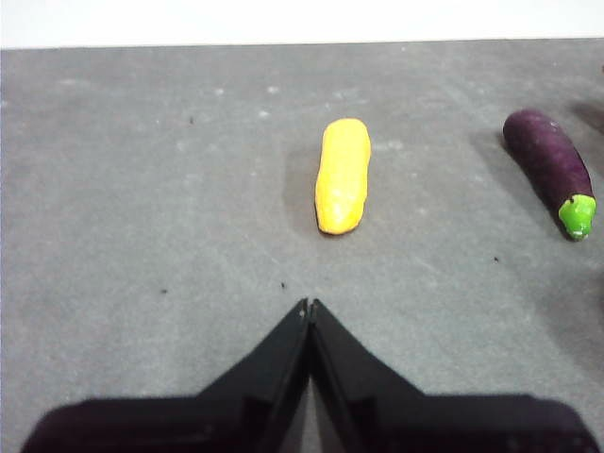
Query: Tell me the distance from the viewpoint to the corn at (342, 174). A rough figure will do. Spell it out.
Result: Three hundred ten millimetres.
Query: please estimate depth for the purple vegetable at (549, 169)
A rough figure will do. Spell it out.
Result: Three hundred forty-three millimetres.
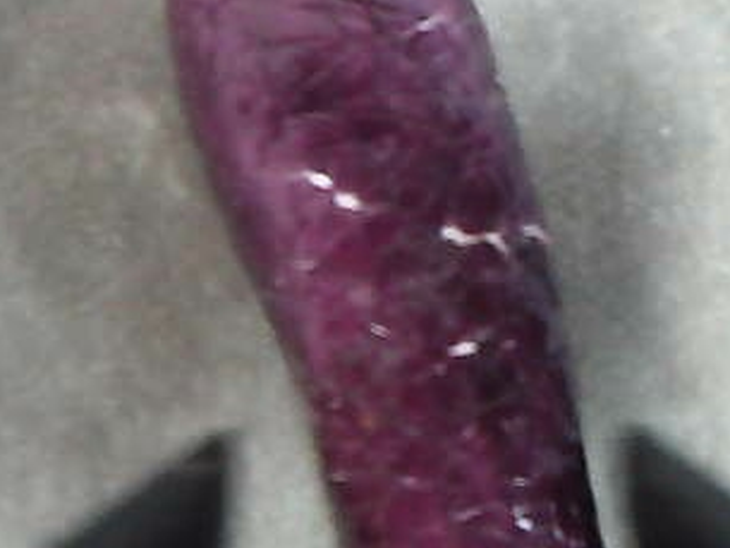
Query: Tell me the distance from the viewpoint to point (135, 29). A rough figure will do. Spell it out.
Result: One hundred fifty-six millimetres.
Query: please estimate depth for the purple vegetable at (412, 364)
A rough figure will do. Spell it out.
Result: One hundred nineteen millimetres.
